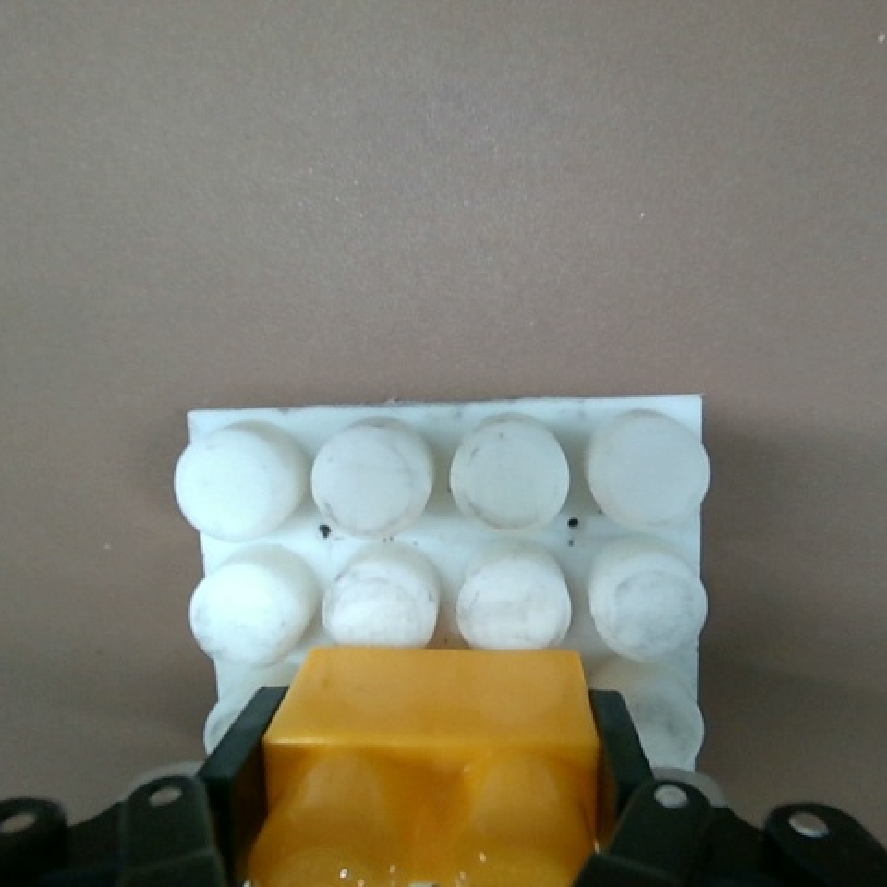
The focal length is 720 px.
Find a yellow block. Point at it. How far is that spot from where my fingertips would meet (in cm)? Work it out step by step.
Where the fingertips would meet: at (439, 722), depth ≈ 16.4 cm
Yellow block: at (429, 730), depth ≈ 13.0 cm
Forward = object depth − fingertip depth = 13.0 − 16.4 = -3.4 cm
Right of the fingertips ≈ 0.0 cm
Down from the fingertips ≈ -1.1 cm
Distance = √(forward² + right² + down²) = √((-3.4)² + 0.0² + (-1.1)²) = 3.6 cm
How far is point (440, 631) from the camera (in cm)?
18.5
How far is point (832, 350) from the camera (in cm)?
17.8
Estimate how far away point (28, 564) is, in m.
0.191
